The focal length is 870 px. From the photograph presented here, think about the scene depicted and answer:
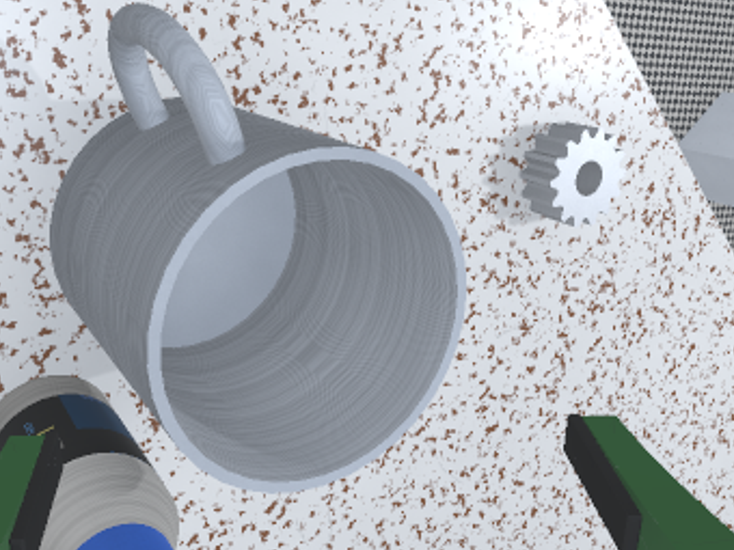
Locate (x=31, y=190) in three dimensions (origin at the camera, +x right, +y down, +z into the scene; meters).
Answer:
(-0.101, -0.025, 0.254)

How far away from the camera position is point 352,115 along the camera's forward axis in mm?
307

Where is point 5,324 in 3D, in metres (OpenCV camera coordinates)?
(-0.112, 0.016, 0.262)

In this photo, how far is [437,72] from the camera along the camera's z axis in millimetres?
321

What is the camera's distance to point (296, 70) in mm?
290

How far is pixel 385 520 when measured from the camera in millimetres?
374

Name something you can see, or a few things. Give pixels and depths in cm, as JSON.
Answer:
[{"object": "mug", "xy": [268, 287], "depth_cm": 30.5}, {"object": "gear", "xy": [560, 169], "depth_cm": 34.4}, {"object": "bottle", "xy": [98, 525], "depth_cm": 21.5}]

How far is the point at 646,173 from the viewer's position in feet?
1.307

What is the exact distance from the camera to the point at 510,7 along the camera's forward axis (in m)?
0.331

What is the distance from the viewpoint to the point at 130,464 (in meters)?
0.233

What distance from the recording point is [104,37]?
0.252 meters
